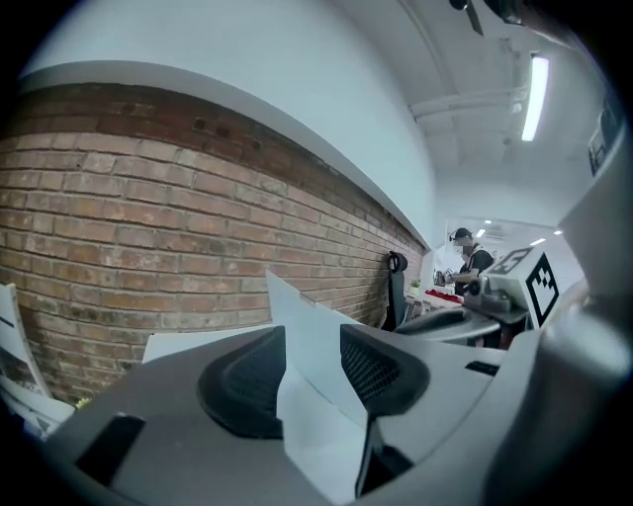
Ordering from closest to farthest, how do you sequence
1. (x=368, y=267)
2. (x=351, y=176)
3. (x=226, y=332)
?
1. (x=226, y=332)
2. (x=351, y=176)
3. (x=368, y=267)

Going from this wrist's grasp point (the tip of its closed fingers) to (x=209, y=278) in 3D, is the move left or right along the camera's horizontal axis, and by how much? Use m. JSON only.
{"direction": "left", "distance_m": 0.311}

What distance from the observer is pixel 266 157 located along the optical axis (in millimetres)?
442

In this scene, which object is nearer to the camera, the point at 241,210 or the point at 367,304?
the point at 241,210

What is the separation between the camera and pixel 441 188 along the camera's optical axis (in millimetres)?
2098

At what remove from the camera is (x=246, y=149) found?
15.53 inches

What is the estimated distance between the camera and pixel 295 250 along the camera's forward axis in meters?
0.573

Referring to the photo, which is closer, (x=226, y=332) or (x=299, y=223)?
(x=226, y=332)

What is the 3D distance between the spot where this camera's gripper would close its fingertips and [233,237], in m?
0.410

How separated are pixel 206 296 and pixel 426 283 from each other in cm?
304.5

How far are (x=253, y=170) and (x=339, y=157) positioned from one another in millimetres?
316

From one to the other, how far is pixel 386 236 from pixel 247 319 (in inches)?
42.74

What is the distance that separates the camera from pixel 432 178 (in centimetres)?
182.3

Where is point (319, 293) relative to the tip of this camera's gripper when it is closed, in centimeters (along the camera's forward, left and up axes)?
(58.6, -2.7, -13.3)

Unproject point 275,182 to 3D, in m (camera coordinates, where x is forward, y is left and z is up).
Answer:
(0.480, 0.128, 0.248)

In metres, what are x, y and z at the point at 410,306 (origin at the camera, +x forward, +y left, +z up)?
(1.421, -1.080, -0.584)

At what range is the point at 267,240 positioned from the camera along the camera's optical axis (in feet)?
1.622

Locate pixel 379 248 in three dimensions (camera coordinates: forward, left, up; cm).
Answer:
(104.7, -49.1, 4.0)

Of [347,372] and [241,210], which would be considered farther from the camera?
[241,210]

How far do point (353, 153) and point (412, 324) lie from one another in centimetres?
60.7

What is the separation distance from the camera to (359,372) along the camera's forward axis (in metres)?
0.070

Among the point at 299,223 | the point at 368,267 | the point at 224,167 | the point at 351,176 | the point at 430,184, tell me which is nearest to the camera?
the point at 224,167

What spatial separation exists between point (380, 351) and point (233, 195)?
48.7 centimetres

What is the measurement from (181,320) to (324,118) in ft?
2.582

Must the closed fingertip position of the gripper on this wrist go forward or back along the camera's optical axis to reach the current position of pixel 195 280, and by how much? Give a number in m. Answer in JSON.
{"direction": "forward", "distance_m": 0.250}

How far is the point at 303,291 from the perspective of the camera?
626 millimetres

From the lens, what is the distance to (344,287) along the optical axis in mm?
821
